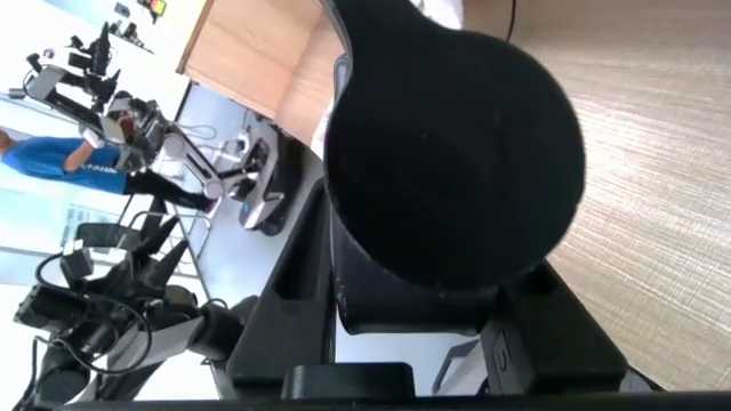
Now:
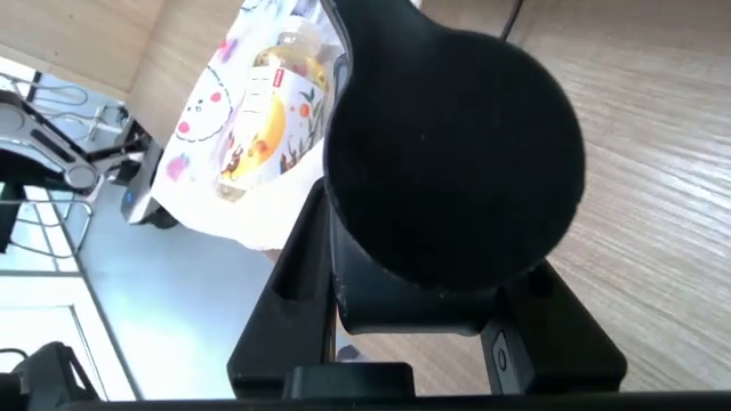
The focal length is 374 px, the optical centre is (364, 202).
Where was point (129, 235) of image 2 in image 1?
[242, 241]
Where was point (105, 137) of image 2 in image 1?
[226, 164]
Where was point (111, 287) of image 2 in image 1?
[221, 288]
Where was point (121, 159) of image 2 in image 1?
[242, 177]
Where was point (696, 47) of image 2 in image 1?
[593, 49]
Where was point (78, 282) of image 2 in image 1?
[196, 284]
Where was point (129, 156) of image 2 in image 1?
[248, 176]
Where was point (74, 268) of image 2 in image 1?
[194, 272]
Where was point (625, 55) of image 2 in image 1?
[563, 56]
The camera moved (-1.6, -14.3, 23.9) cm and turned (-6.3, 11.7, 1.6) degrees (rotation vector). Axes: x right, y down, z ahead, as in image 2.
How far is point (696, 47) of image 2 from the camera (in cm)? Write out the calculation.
Same point in image 1: (593, 49)
Lens distortion: small
Without the rotation = (593, 49) rotated by (6.3, -11.7, -1.6) degrees = (502, 11)
Disparity in x = 502 - 696 = -194 px
Pixels from centre = 502 - 364 = 138 px
Depth = (focal length · move right - pixels from centre · move ahead) / disparity = (374 · (-1.6) - 138 · 23.9) / (-194) = (-598.4 - 3298.2) / (-194) = -3896.6 / (-194) = 20.1 cm
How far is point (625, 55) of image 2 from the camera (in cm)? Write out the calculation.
Same point in image 1: (563, 56)
Lens distortion: small
Without the rotation = (563, 56) rotated by (6.3, -11.7, -1.6) degrees = (476, 16)
Disparity in x = 476 - 625 = -149 px
Pixels from centre = 476 - 364 = 112 px
Depth = (focal length · move right - pixels from centre · move ahead) / disparity = (374 · (-1.6) - 112 · 23.9) / (-149) = (-598.4 - 2676.8) / (-149) = -3275.2 / (-149) = 22.0 cm
